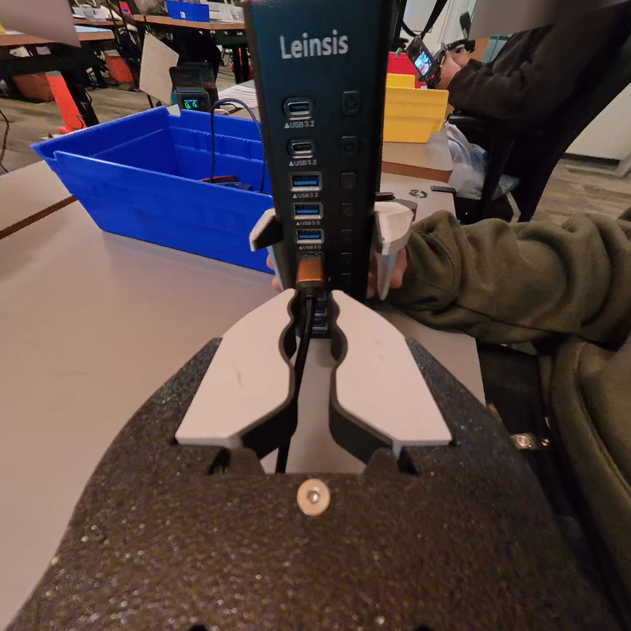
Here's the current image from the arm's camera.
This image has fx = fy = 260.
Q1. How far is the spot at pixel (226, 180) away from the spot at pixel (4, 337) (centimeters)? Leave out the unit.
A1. 30.5

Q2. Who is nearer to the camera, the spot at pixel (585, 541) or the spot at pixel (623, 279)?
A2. spot at pixel (585, 541)

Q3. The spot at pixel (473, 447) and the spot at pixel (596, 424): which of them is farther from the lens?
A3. spot at pixel (596, 424)

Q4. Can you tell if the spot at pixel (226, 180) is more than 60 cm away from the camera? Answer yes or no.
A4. No.

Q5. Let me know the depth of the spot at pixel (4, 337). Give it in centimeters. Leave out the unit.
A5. 24.4

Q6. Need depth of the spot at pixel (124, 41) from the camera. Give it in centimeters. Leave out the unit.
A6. 346.3

